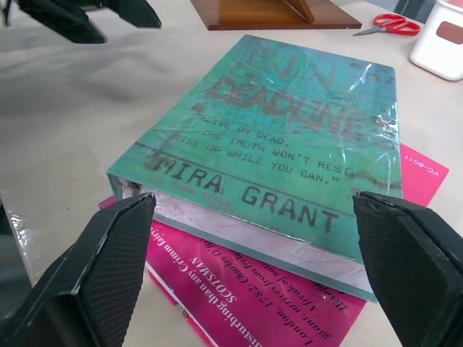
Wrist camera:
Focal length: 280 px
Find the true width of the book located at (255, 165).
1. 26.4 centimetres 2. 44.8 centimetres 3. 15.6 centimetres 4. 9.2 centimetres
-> 3
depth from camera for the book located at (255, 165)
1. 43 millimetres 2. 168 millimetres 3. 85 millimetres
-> 2
